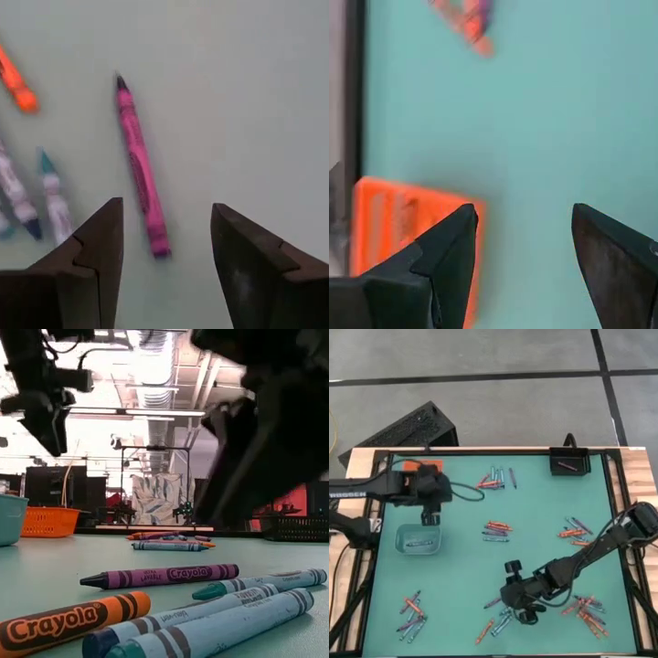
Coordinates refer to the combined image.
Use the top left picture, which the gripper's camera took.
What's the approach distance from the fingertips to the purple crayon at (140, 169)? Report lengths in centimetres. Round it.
4 cm
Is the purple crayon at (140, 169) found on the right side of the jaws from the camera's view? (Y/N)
N
